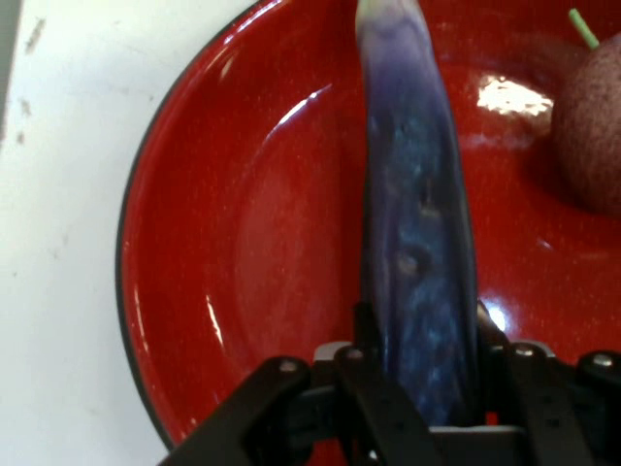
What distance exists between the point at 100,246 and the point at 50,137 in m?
0.060

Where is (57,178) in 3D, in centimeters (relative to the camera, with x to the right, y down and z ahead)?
(-11.3, -2.4, 26.4)

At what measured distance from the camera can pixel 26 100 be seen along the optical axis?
0.277 m

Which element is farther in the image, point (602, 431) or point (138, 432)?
point (138, 432)

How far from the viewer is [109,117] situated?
0.270m

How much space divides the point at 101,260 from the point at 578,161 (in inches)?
7.50

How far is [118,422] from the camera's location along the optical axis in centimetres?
23.1

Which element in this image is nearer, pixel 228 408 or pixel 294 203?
pixel 228 408

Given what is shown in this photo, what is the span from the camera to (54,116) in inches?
10.75

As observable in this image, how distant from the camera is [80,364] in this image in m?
0.239

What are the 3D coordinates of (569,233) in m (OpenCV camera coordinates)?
(0.101, 0.000, 0.231)

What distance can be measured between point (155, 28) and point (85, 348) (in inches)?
5.91

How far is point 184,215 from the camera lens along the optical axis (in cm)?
23.6

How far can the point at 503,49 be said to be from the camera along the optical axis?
248mm

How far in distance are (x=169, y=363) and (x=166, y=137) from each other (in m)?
0.085

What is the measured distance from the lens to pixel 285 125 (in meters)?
0.252

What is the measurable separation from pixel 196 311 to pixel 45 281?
0.235 feet

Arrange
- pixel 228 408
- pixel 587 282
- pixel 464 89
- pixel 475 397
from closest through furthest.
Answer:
1. pixel 228 408
2. pixel 475 397
3. pixel 587 282
4. pixel 464 89

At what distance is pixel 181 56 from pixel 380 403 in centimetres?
21.3

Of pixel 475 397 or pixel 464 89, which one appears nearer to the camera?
pixel 475 397

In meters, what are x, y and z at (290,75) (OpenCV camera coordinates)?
(-0.009, -0.067, 0.250)

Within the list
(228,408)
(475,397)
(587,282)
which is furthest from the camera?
(587,282)

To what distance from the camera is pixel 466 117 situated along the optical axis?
0.248m
